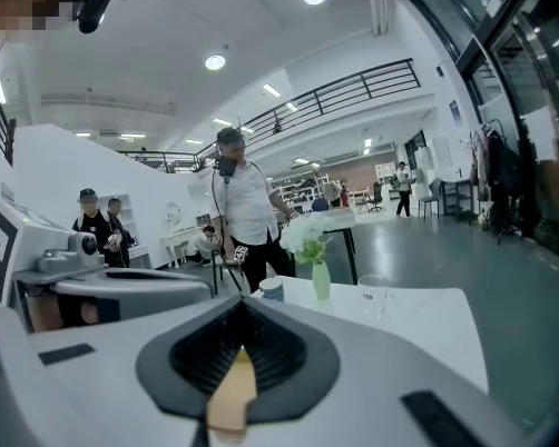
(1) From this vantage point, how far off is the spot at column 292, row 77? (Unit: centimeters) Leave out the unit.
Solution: 361.2
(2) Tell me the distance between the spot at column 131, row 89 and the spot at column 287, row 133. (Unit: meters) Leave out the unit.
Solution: 4.537
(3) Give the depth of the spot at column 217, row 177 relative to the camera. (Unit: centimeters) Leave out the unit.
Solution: 99.7
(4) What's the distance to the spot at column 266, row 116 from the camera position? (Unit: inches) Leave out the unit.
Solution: 174.0
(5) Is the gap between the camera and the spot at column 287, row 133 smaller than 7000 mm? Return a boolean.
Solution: true
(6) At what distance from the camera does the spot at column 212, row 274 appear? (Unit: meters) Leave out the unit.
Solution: 2.747
